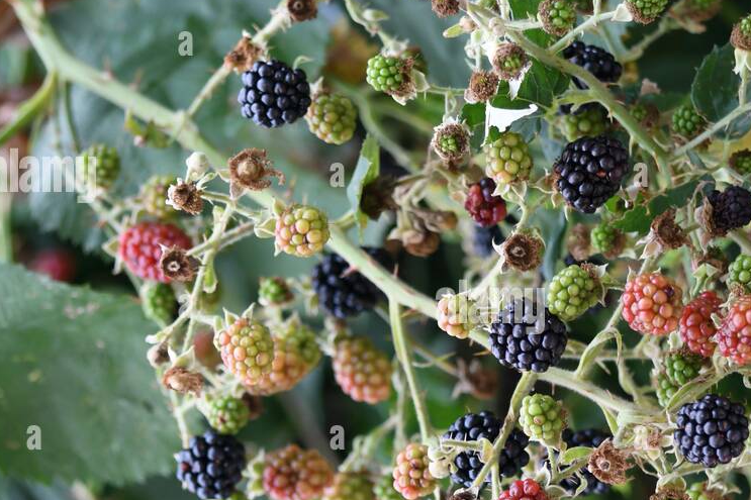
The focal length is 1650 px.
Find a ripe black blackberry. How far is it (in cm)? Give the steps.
Position in the image: (485, 430)
Endpoints: (445, 436), (526, 452)
Size in the image = √((526 - 445)² + (452 - 436)²) = 83 px
Real size ≈ 1.8 cm
Depth = focal length × real size / size in the image = 1650 × 1.8 / 83 = 35.8 cm
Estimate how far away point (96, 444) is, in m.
0.454
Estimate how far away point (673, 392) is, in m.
0.354
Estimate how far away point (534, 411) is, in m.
0.352
